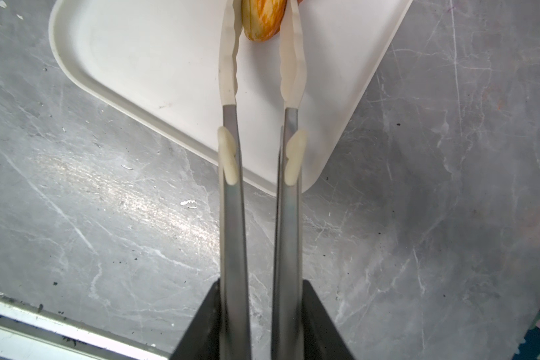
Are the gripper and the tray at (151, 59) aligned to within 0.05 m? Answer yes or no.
no
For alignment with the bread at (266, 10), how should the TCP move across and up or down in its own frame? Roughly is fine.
Slide 0.01 m to the right and 0.11 m up.
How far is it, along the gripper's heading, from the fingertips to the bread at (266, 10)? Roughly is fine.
I'd say 0.10 m.
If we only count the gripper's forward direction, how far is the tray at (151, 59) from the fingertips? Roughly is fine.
0.12 m ahead.
